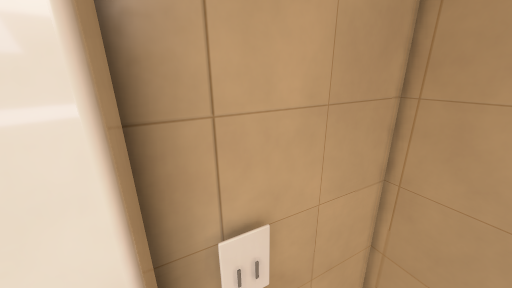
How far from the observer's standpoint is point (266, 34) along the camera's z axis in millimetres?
404

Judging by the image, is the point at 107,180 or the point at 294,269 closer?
the point at 107,180

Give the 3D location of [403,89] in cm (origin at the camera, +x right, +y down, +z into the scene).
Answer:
(46.8, -17.3, 66.2)

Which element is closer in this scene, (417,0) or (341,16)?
(341,16)

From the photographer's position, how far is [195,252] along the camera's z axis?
465 mm

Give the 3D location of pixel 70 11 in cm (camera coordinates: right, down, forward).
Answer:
(-14.6, -10.4, 16.4)

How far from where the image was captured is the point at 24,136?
166 mm

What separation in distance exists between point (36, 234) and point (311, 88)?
49.6 centimetres

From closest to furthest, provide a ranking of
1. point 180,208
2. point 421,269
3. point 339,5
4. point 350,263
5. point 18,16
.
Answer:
point 18,16 → point 180,208 → point 339,5 → point 421,269 → point 350,263

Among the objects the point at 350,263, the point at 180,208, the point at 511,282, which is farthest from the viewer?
the point at 350,263

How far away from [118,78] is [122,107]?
4.3 centimetres

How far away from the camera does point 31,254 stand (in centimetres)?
19.0

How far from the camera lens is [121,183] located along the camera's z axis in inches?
9.04

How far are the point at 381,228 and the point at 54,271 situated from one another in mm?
934

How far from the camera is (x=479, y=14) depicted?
493mm

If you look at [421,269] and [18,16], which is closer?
[18,16]

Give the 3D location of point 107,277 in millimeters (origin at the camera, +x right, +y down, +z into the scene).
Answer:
(-162, 146, 228)

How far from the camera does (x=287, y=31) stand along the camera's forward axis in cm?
42.3

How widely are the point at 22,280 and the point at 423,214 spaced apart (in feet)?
2.941

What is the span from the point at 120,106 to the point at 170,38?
0.436 ft

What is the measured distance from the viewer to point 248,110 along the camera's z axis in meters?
0.431

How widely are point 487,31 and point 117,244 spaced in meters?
0.825

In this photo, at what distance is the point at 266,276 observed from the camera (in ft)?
1.651
